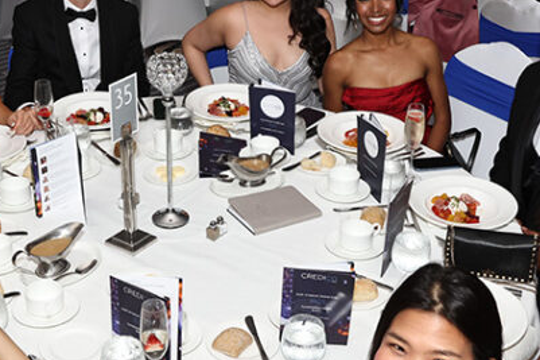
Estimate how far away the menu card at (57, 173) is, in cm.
264.1
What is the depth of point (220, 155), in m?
3.08
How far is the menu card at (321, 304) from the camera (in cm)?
222.9
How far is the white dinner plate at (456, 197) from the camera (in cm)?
291.8
